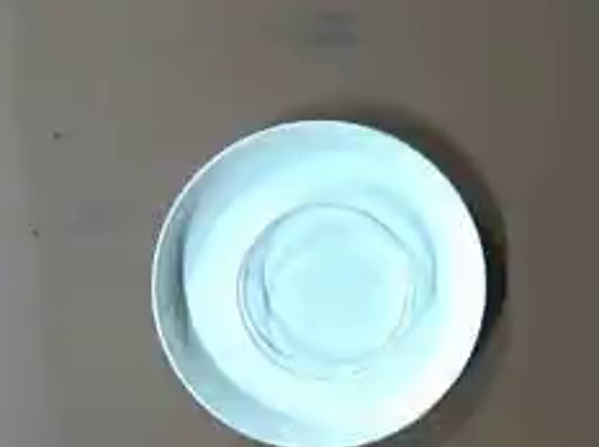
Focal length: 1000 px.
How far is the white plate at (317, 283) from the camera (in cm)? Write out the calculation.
Physical size ≈ 18.4 cm
Edge pixels: (152, 286), (484, 286)
Size in the image = 484 - 152 = 332 px
Depth = focal length · physical size / size in the image = 1000 · 18.4 / 332 = 55.4 cm
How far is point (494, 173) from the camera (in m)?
0.562
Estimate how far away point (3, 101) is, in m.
0.555
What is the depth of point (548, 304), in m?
0.570
